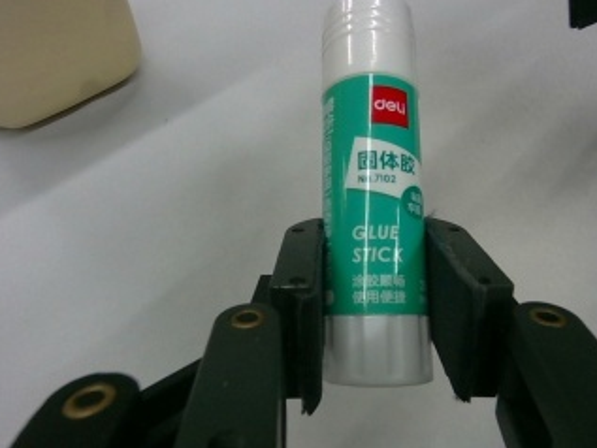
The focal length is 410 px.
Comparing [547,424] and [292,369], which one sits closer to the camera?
[547,424]

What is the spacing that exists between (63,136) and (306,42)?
13.7 cm

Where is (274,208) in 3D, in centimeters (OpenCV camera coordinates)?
(-1.0, -0.7, 18.3)

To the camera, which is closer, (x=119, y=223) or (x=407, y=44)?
(x=407, y=44)

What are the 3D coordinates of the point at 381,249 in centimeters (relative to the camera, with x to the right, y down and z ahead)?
(1.6, 0.5, 7.6)

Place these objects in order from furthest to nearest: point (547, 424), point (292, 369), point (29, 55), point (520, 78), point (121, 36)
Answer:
1. point (520, 78)
2. point (121, 36)
3. point (29, 55)
4. point (292, 369)
5. point (547, 424)

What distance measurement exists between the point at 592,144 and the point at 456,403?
0.524 feet

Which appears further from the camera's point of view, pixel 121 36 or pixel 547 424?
pixel 121 36

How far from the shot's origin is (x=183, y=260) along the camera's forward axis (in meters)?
0.170

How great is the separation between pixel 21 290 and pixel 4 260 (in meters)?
0.016

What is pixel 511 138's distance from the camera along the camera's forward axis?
0.672ft

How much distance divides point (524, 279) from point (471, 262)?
0.116m

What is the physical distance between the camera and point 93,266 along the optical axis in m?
0.169

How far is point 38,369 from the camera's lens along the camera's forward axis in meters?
0.150

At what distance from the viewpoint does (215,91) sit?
218 millimetres

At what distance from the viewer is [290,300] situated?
0.068m

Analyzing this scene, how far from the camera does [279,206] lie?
18.3 cm

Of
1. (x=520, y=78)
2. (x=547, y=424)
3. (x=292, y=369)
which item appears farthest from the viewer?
(x=520, y=78)

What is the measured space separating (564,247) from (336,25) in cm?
14.9

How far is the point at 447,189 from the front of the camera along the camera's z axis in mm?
188

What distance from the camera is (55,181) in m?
0.189

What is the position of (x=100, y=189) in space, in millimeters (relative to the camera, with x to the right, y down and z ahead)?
(-85, -15, 187)
